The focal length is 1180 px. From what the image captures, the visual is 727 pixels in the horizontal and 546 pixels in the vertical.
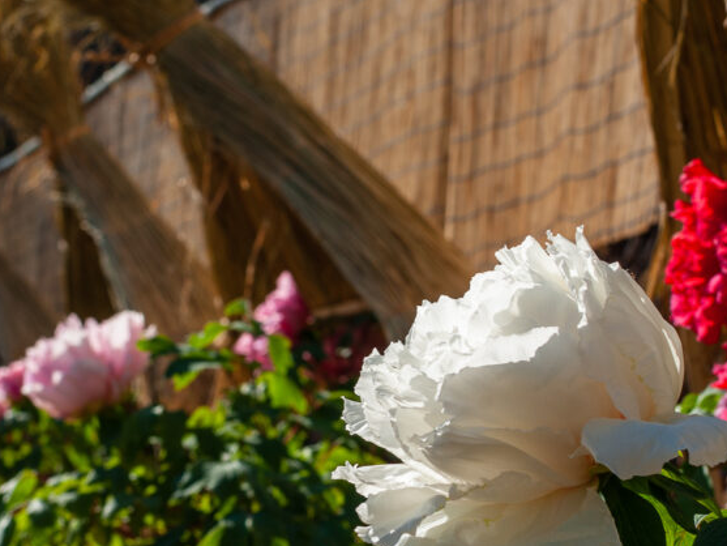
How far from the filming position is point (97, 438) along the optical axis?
2.13m

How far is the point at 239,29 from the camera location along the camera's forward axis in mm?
4789

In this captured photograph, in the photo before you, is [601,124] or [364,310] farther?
[364,310]

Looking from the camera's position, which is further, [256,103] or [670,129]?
[256,103]

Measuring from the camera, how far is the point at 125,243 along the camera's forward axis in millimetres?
3918

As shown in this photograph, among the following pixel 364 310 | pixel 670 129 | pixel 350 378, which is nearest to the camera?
pixel 670 129

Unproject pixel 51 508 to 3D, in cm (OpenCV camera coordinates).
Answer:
(-52, 39, 194)

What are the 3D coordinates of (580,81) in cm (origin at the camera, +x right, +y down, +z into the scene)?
(51, -45, 288)

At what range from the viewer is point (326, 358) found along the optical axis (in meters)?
2.49

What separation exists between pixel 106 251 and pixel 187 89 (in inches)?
42.9

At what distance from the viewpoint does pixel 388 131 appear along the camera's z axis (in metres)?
3.75

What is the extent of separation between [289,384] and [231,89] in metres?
1.13

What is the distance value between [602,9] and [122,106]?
3879 mm

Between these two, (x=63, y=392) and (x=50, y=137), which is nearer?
(x=63, y=392)

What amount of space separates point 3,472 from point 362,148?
162 cm

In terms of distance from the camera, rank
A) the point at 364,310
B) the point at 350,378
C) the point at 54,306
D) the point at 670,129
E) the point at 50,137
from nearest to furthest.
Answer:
the point at 670,129, the point at 350,378, the point at 364,310, the point at 50,137, the point at 54,306

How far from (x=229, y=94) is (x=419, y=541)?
2344 mm

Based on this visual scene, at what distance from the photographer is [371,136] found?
12.6 feet

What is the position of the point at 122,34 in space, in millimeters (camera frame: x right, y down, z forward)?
(-627, -617, 3087)

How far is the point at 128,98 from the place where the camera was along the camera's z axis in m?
6.00

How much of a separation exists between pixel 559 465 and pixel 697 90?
4.76 ft

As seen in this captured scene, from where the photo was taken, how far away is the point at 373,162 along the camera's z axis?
383 cm

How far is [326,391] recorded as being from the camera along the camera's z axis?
2296 millimetres
